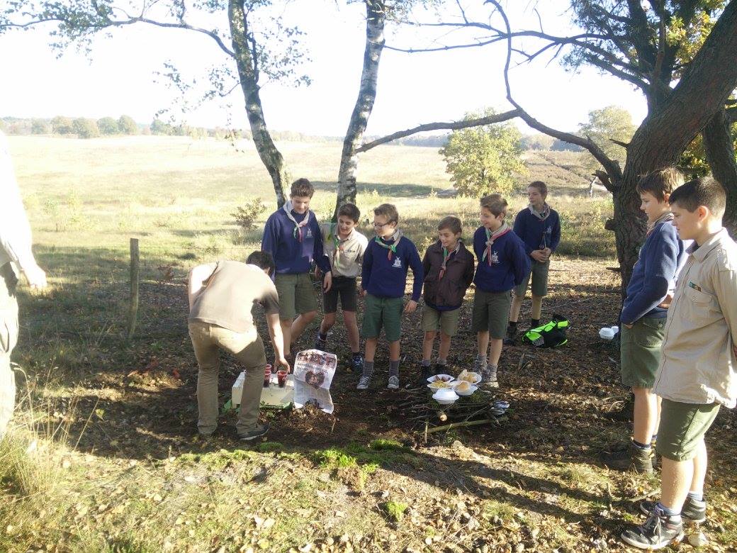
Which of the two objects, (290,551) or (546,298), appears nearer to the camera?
(290,551)

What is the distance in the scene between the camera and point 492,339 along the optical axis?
5.04 meters

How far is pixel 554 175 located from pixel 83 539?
72136 mm

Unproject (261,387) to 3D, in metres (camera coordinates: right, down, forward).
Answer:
(-0.81, 0.83, 4.02)

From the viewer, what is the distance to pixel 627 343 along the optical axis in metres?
3.42

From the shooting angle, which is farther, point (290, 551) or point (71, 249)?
point (71, 249)

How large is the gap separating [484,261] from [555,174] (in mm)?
70098

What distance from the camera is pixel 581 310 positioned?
783 cm

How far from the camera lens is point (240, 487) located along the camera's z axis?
3.21 m

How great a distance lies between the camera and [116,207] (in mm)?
30922

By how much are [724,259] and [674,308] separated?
0.37 m

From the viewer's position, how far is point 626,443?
12.4 ft

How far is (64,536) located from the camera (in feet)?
9.23

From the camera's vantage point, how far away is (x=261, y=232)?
65.3ft

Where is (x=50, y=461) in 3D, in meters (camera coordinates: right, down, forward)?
(-1.97, 1.14, 3.31)

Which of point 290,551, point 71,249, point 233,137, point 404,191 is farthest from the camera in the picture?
point 404,191

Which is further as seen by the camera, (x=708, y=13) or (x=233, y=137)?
(x=233, y=137)

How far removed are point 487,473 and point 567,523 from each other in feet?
2.04

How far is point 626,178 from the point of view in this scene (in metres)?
5.44

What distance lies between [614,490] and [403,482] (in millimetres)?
1281

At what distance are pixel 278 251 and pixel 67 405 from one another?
226 cm

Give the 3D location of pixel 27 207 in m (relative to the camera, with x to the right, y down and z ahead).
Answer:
(-16.84, -3.42, 26.47)

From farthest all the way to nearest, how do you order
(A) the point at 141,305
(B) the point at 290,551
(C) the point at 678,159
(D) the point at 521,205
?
(D) the point at 521,205, (A) the point at 141,305, (C) the point at 678,159, (B) the point at 290,551
